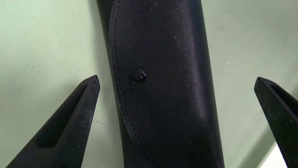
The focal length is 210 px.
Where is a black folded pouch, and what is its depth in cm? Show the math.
Pixel: (164, 79)
Endpoints: (114, 91), (211, 74)
Span in the image = √((211 - 114)² + (91 - 74)²) = 98 px
Actual span ≈ 6.4 cm
Distance from the camera = focal length · actual span / span in the image = 210 · 6.4 / 98 = 13.7 cm
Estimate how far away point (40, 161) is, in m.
0.067
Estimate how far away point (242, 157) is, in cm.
17.8
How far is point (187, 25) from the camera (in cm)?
13.1
